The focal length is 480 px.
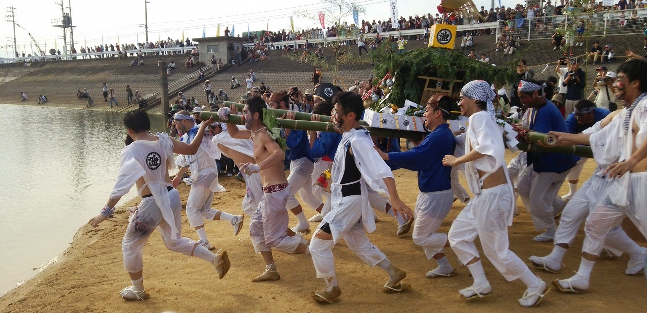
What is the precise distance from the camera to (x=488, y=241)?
432 cm

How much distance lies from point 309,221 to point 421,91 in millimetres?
2769

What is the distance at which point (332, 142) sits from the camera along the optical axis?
21.2 ft

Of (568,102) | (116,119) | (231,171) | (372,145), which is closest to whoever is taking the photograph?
(372,145)

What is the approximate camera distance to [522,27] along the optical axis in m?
24.2

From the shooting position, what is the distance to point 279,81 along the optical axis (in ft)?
105

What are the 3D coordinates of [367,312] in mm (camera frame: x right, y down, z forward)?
(413, 1468, 4539)

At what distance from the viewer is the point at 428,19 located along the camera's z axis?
30.1m

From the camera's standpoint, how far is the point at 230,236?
24.6ft

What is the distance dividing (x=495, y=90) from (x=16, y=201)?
11.6 m

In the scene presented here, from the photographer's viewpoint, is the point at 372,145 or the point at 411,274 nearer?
the point at 372,145

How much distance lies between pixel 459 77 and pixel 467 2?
156 cm

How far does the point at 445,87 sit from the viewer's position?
700cm

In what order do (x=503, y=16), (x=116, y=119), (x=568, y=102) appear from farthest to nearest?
1. (x=116, y=119)
2. (x=503, y=16)
3. (x=568, y=102)

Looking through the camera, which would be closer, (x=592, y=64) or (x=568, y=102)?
(x=568, y=102)

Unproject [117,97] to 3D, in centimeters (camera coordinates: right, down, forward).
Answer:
(-1834, -529, 4306)

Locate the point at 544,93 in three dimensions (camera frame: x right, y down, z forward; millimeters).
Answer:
(2800, -794, 6113)

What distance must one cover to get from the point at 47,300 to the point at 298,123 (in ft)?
11.5

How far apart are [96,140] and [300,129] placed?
20407 millimetres

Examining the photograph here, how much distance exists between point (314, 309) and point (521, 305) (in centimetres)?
191

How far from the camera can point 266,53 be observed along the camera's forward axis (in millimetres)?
39375

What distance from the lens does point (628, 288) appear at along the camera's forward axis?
4711 millimetres

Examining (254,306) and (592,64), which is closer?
(254,306)
